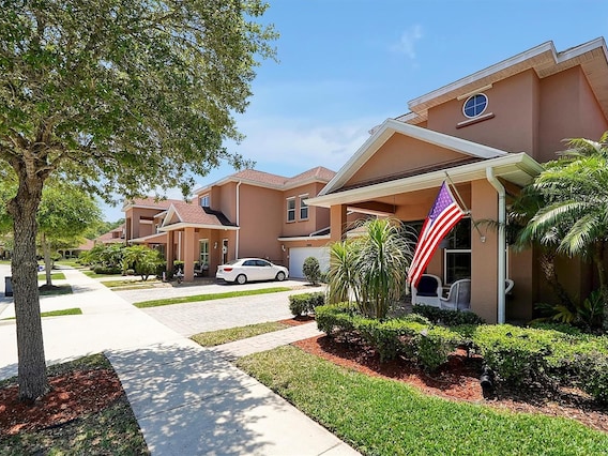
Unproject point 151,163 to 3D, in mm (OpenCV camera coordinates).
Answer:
(-2414, -1022, 5201)

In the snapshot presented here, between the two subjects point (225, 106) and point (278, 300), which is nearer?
point (225, 106)

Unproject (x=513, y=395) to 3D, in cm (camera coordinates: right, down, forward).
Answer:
(287, 230, 458)

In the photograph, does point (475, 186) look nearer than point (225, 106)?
No

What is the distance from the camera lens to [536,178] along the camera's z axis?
23.1 ft

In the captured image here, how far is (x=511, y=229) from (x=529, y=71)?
4823mm

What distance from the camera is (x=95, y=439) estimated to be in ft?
12.1

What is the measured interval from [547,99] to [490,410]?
9375mm

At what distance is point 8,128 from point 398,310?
29.0 ft

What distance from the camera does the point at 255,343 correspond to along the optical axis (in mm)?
7363

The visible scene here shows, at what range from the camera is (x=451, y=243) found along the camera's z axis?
38.1ft

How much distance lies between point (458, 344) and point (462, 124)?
25.6 feet

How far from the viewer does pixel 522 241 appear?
6845mm

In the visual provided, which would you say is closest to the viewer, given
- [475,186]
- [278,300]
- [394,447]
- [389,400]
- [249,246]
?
[394,447]

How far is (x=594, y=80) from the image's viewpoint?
9.59m

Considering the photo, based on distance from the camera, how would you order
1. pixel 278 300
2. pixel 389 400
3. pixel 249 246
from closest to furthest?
pixel 389 400
pixel 278 300
pixel 249 246

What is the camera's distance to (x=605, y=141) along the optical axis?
8213mm

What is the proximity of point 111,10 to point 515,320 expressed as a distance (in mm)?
10651

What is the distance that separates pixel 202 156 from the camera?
18.4 feet

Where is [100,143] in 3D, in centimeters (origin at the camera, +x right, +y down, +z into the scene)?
(-264, -109, 426)

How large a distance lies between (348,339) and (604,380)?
419 cm

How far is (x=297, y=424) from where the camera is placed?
3935mm
